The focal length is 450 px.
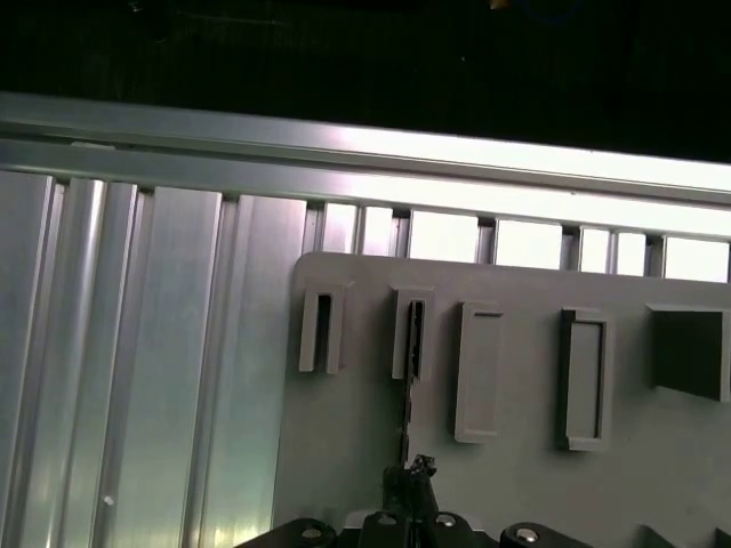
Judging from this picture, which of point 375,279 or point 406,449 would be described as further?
point 375,279

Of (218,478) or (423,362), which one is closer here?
(423,362)

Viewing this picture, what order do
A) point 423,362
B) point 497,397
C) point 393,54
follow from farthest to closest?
point 393,54 → point 497,397 → point 423,362

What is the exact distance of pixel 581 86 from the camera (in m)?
1.009

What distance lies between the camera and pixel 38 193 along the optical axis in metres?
0.202

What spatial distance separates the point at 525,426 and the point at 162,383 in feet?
0.532

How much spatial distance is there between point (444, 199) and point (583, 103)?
38.90 inches

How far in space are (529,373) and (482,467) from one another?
46 millimetres

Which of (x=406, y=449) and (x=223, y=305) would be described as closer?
(x=406, y=449)

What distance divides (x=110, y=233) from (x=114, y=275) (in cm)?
1.9

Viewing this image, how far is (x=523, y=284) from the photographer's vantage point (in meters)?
0.200

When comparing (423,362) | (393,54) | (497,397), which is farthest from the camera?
(393,54)

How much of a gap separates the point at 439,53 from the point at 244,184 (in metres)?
0.954

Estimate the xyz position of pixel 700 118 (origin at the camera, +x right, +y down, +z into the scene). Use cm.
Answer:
(76.4, -36.8, 101.5)

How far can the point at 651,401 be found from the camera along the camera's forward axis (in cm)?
20.0

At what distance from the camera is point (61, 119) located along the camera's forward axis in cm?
20.2

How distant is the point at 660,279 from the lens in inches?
8.00

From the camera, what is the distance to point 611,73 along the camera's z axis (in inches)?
39.83

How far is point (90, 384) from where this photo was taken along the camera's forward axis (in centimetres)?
20.0

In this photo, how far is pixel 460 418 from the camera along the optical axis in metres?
0.187

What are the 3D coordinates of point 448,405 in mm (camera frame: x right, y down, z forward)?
(37, 55, 198)

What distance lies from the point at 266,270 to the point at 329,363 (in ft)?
0.182

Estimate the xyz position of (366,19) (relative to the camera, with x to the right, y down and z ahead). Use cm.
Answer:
(0.5, -58.4, 100.7)
